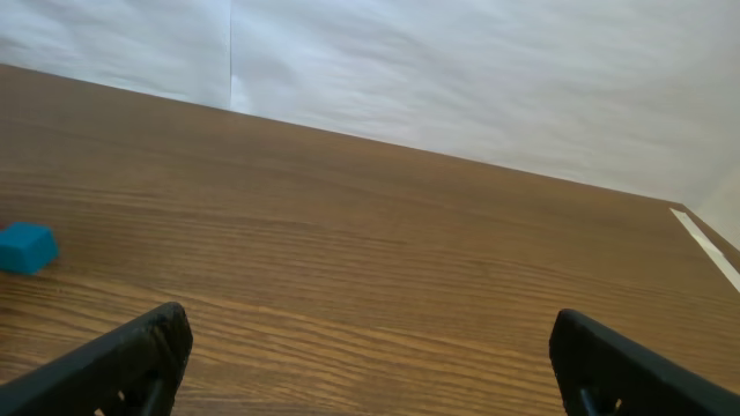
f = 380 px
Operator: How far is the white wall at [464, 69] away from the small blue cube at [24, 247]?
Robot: 54.0 centimeters
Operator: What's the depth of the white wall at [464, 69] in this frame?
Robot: 55.9 centimeters
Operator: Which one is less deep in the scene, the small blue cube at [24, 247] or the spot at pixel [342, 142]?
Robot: the small blue cube at [24, 247]
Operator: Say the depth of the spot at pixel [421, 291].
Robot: 35.6 centimeters
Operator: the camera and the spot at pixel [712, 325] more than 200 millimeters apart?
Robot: yep
